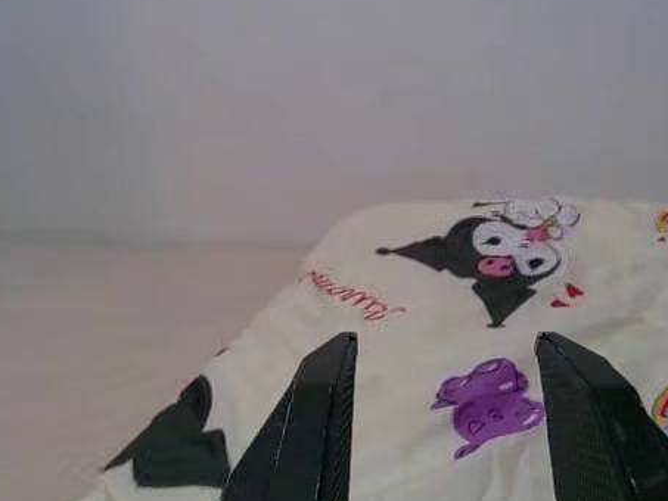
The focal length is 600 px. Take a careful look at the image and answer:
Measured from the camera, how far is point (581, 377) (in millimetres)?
86

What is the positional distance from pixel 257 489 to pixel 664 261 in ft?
2.211

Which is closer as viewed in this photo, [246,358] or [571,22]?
[246,358]

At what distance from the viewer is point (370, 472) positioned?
1.280ft

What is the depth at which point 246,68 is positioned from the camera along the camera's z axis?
0.922 meters

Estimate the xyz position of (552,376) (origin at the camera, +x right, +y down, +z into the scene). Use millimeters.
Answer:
(38, 22, 101)

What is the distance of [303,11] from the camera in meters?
0.875

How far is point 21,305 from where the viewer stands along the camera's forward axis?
878 mm

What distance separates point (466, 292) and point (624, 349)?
17.5 centimetres

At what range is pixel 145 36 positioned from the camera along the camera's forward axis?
951 millimetres

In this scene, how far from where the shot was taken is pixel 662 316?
553 mm

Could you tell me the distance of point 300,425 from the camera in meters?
0.078

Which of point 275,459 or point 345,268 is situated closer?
point 275,459

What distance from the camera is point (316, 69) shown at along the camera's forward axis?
0.894 metres

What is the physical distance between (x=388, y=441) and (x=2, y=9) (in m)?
0.967

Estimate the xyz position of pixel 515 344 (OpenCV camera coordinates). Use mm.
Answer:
(165, 85, 528)

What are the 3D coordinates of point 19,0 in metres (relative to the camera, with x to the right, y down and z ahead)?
(-0.486, -0.388, 0.995)

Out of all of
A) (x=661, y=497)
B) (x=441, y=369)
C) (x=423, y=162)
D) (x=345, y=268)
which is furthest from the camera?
(x=423, y=162)

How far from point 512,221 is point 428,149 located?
7.93 inches

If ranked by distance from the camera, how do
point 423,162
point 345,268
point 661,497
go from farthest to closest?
point 423,162 > point 345,268 > point 661,497

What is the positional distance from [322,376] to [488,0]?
2.725ft

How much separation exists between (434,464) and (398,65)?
0.622m

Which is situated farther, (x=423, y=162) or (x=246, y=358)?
(x=423, y=162)
